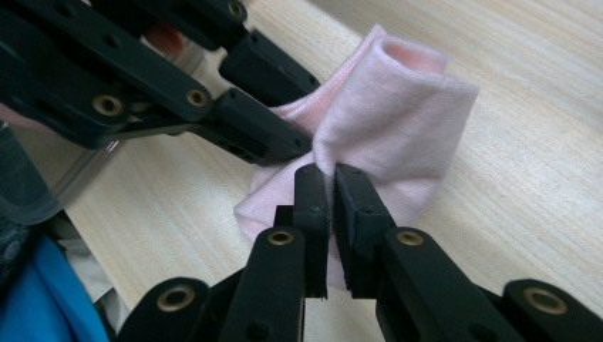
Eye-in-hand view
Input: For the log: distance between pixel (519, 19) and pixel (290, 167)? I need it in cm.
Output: About 11.5 centimetres apart.
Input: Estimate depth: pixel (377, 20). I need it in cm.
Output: It's about 14.4 centimetres away.
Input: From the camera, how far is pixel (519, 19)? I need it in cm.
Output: Close to 12.8 centimetres.
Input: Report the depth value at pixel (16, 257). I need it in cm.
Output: It's roughly 16.6 centimetres from the lens.
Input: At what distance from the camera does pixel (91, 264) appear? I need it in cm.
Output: Around 18.5 centimetres.
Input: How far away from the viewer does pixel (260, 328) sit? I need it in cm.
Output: Roughly 4.7 centimetres.
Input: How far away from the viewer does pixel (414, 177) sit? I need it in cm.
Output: Maybe 9.8 centimetres.
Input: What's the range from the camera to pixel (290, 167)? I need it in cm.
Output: About 10.7 centimetres.
